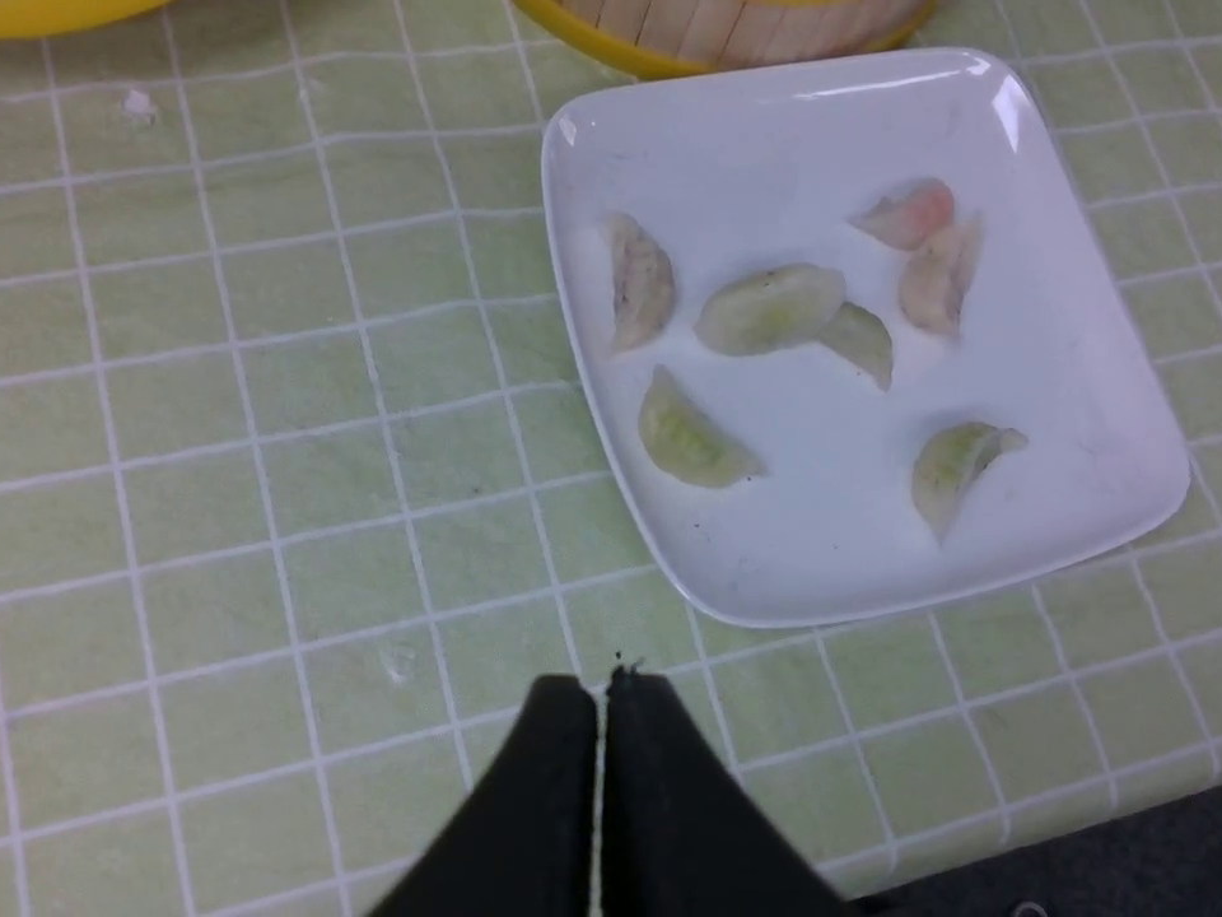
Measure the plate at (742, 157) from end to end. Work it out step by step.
True size: about 23.5 cm
Edges: (792, 67), (933, 603)
Size in the image = sqrt((933 - 792)^2 + (603 - 67)^2) = 554 px
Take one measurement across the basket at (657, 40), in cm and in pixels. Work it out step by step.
True size: about 15.6 cm
Edges: (561, 39), (906, 39)
Size in the image = 906 - 561 = 345 px
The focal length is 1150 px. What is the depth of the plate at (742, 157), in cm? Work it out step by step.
Depth = focal length * true size / size in the image = 1150 * 23.5 / 554 = 48.8 cm
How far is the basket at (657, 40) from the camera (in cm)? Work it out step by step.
Depth = focal length * true size / size in the image = 1150 * 15.6 / 345 = 52.0 cm
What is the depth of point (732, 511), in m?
0.442
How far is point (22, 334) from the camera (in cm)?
41.9
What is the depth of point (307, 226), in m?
0.452
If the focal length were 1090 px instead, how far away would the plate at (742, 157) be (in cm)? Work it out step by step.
Depth = focal length * true size / size in the image = 1090 * 23.5 / 554 = 46.2 cm
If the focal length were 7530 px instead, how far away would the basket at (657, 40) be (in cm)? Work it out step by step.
Depth = focal length * true size / size in the image = 7530 * 15.6 / 345 = 340.5 cm
